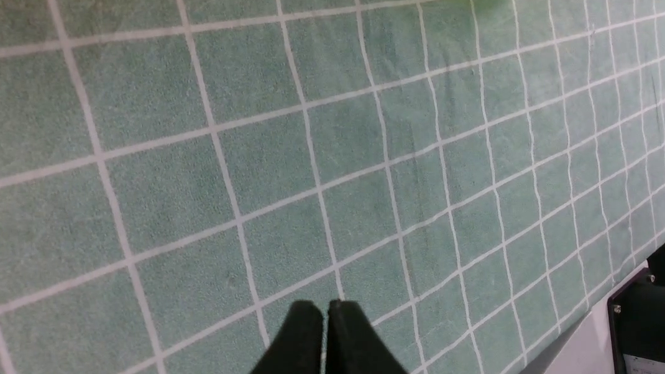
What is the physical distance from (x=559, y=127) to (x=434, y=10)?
0.502 feet

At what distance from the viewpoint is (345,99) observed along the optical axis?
278 millimetres

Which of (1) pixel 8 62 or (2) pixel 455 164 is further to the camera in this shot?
(2) pixel 455 164

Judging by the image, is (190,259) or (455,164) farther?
(455,164)

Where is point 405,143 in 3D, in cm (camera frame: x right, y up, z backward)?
(4.0, 2.4, -30.7)

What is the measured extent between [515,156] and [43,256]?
0.29 m

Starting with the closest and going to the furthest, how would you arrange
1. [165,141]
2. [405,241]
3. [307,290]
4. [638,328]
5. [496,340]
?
[165,141] → [307,290] → [405,241] → [496,340] → [638,328]

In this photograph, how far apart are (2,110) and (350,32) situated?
0.529 ft

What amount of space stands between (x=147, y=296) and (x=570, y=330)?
14.63 inches

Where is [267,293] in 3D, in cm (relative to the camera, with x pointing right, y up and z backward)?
(-2.9, -4.8, -24.9)

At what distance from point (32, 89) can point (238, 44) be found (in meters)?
0.09

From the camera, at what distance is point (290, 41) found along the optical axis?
0.26 m

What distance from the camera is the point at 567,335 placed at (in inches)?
17.99

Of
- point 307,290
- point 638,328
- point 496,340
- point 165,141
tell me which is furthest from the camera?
point 638,328

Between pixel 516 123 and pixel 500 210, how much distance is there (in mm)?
60

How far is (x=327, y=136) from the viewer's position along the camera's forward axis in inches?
10.65

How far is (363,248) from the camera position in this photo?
0.945 ft

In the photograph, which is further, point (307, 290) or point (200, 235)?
point (307, 290)

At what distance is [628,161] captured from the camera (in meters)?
0.49

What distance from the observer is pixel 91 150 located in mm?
197

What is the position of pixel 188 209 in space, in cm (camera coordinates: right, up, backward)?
(-5.8, -0.9, -22.3)

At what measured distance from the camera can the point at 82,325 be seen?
0.20 meters

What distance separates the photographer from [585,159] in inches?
17.39
